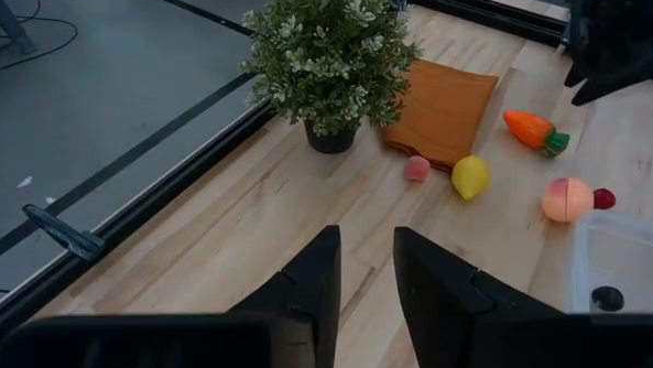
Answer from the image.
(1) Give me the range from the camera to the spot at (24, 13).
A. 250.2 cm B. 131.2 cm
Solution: A
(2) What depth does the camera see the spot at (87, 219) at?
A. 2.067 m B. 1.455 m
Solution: B
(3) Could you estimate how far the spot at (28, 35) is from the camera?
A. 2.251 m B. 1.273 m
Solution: A
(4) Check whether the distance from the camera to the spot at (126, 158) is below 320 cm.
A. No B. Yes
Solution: B
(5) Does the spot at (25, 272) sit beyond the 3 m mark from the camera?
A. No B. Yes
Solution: A
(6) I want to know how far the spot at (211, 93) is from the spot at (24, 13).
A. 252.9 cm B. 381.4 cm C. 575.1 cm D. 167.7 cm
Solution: D
